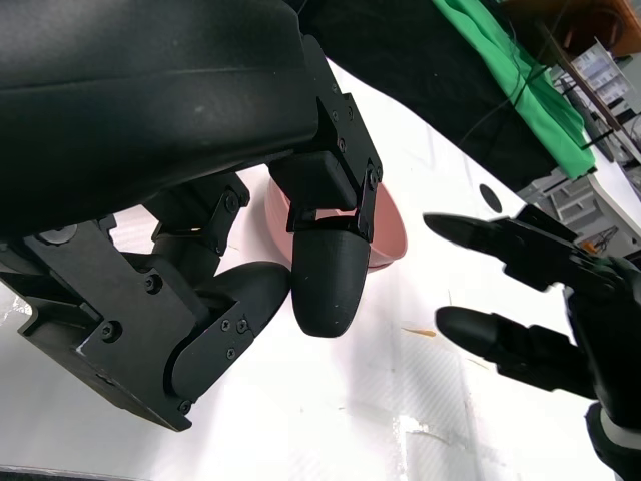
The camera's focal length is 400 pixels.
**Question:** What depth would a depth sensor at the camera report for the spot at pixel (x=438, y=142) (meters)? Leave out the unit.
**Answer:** 0.636

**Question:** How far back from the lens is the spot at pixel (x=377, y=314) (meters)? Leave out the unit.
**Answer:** 0.346

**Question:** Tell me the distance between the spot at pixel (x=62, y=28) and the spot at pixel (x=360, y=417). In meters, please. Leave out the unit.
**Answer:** 0.283

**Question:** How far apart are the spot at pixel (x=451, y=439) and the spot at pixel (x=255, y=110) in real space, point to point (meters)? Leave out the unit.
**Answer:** 0.337

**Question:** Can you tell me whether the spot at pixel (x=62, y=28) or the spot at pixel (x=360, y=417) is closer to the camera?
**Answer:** spot at pixel (x=62, y=28)

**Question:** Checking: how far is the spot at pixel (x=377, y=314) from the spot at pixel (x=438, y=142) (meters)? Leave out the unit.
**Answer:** 0.389

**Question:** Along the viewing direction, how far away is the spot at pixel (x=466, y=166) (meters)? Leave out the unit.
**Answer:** 0.663

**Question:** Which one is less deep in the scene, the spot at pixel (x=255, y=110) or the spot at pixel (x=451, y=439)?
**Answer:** spot at pixel (x=255, y=110)

